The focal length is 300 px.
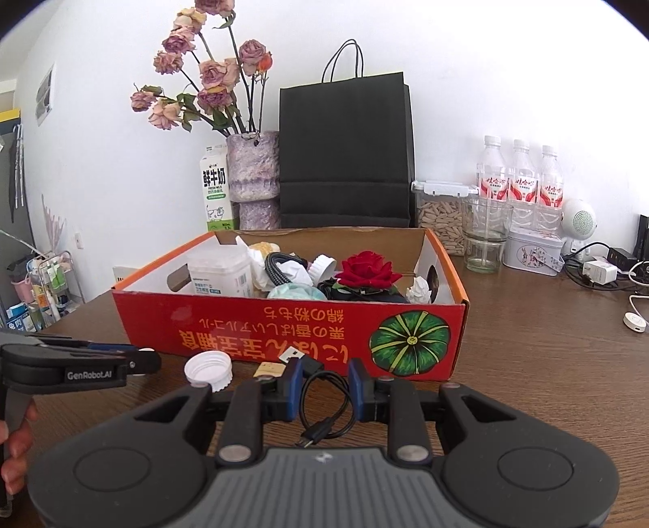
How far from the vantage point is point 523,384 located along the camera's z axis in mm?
207

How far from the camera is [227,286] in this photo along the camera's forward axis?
28.7 centimetres

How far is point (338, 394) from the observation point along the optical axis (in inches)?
8.79

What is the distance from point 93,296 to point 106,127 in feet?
3.145

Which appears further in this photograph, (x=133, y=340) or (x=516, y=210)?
(x=516, y=210)

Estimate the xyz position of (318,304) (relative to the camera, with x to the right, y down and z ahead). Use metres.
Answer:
(-0.005, 0.008, 0.211)

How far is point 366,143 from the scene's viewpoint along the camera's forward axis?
0.480 m

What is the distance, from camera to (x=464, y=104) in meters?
0.470

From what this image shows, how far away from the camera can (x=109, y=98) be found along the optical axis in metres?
0.768

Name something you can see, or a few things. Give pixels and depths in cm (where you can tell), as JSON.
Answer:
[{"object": "box", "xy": [252, 325], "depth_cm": 23.1}, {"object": "coiled black USB cable", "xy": [325, 410]}]

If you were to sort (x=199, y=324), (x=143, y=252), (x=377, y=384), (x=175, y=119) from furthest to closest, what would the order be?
(x=143, y=252)
(x=175, y=119)
(x=199, y=324)
(x=377, y=384)

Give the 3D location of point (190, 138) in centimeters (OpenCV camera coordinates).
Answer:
(-39.2, -44.7, 72.5)

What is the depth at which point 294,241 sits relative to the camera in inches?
17.21

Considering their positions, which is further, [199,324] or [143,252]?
[143,252]

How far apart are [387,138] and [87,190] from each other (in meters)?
1.355

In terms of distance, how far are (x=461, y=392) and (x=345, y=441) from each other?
12.1 centimetres

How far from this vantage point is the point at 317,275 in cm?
32.6

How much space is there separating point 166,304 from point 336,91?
0.468 meters
